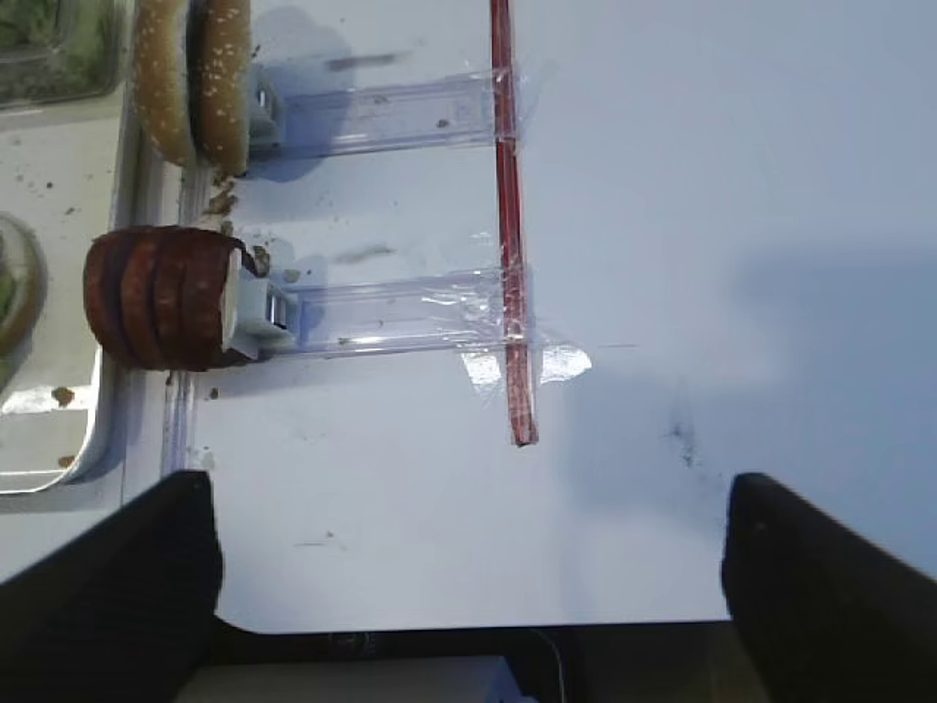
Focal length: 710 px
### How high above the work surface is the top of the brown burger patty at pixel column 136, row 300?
Around 6.3 centimeters

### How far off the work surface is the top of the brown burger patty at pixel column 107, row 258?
Around 6.5 centimeters

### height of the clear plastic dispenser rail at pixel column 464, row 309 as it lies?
Around 4.7 centimeters

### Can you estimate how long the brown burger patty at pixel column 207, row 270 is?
Around 5.1 centimeters

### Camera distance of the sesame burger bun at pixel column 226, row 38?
Around 29.8 centimeters

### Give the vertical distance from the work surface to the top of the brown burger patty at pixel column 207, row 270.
Around 5.7 centimeters

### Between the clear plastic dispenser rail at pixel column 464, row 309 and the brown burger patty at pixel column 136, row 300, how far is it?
Around 14.3 centimeters

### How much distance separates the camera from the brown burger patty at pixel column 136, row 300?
Around 29.8 centimeters

